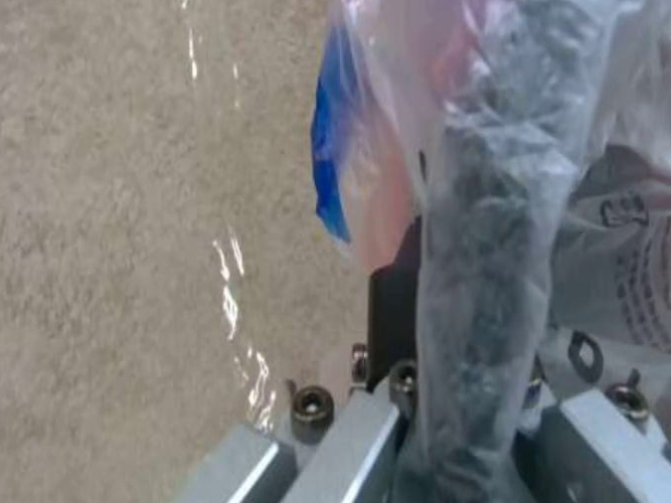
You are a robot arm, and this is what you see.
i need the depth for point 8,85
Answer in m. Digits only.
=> 0.449
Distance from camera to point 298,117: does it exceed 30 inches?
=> no
